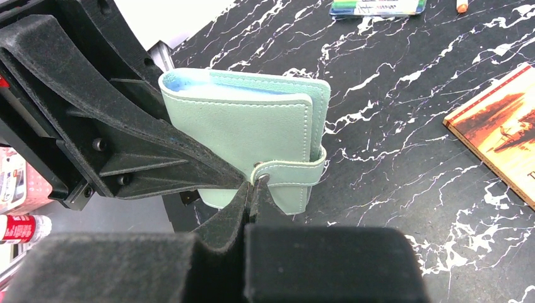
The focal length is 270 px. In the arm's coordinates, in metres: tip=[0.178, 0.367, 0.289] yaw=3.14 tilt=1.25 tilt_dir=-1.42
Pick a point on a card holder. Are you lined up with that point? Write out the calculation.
Card holder: at (251, 115)
Where the gripper would land, going straight down: (343, 225)
Error right in the image ≈ 0.016 m (measured parallel to the ground, though from here the point appears left of the landing spot)
Error up in the image ≈ 0.024 m
Image right, in the arm's axes = (cos(yaw), sin(yaw)) = (cos(3.14), sin(3.14)) = (-1.000, 0.002)
Image up, in the arm's axes = (-sin(yaw), cos(yaw)) = (-0.002, -1.000)
Move = error right × image right + error up × image up = 0.016 × (-1.000, 0.002) + 0.024 × (-0.002, -1.000) = (-0.016, -0.024) m
New position = tip + move = (0.178, 0.367) + (-0.016, -0.024) = (0.162, 0.343) m
Length of the move = √((-0.016)² + (-0.024)²) = 0.029 m
Lined up (within 0.02 m)? 0.029 ≥ 0.02, so no
